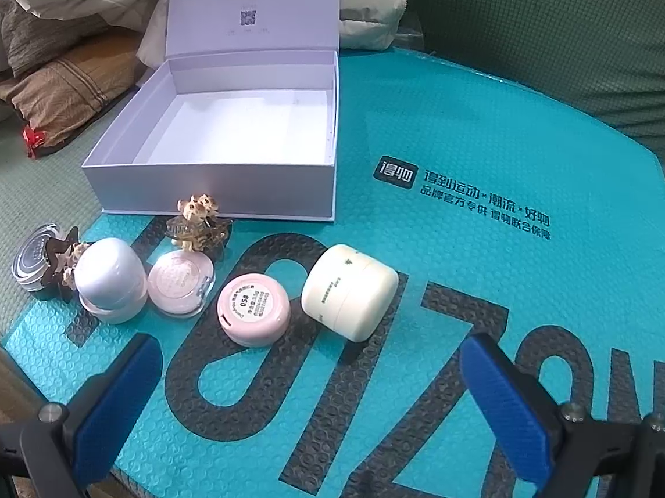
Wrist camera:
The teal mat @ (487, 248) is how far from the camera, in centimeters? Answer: About 27.7 cm
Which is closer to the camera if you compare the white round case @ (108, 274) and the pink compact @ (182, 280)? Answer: The white round case
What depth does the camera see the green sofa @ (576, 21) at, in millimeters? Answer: About 363 mm
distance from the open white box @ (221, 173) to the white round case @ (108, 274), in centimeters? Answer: About 11.1 cm
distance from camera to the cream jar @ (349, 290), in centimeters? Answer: About 20.4 cm
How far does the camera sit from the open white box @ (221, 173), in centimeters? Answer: About 26.1 cm
